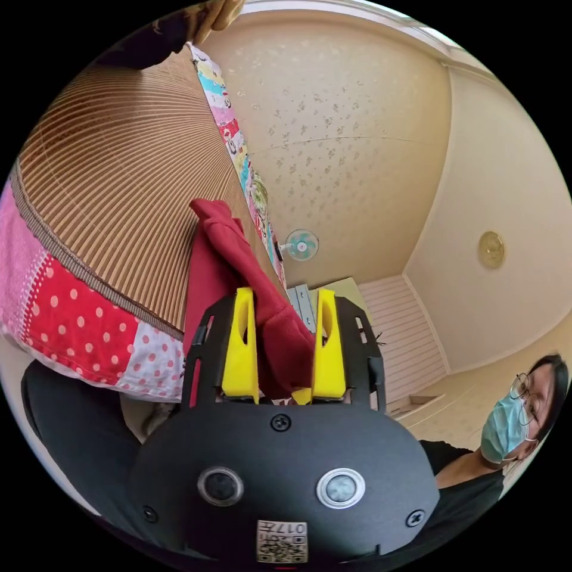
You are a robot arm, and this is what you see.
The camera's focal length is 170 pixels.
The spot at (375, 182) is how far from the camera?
2.08 m
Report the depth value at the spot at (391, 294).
3.93 m
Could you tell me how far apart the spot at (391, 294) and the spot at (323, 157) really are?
3.63 m
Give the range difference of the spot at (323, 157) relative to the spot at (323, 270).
-1.91 m
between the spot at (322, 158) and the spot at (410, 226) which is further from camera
the spot at (410, 226)
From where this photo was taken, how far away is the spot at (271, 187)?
2.03 m
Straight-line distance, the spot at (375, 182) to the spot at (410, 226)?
1.50 m
